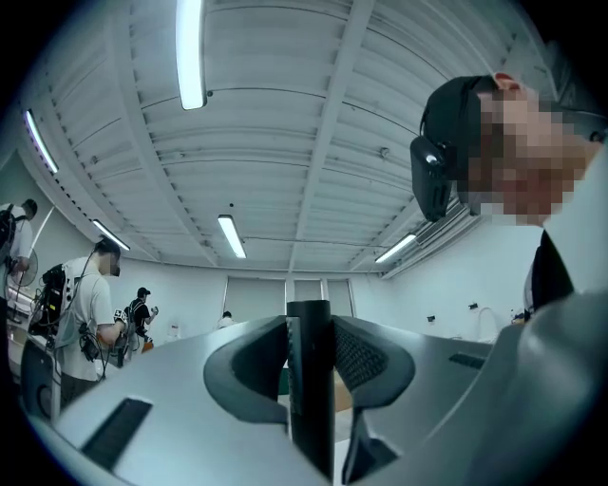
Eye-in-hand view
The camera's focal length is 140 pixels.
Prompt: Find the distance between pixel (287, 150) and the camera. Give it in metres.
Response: 1.369 metres

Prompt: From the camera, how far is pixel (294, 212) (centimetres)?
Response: 219.0 centimetres

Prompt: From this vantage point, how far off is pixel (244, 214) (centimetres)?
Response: 214.5 centimetres

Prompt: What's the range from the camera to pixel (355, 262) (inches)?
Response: 149.0 inches

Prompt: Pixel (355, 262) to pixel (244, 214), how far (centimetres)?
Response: 299.4 centimetres

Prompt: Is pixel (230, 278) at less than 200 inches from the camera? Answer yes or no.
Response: Yes

